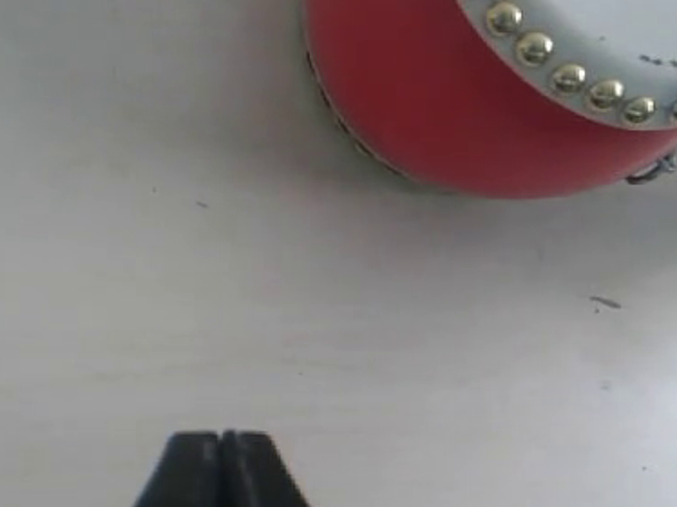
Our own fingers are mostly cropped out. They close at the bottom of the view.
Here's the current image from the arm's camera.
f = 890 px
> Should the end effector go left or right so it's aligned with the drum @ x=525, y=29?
right
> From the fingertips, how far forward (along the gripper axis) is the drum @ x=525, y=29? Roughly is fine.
0.13 m
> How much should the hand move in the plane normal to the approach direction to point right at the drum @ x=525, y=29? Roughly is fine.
0.08 m to the right / 0.05 m up
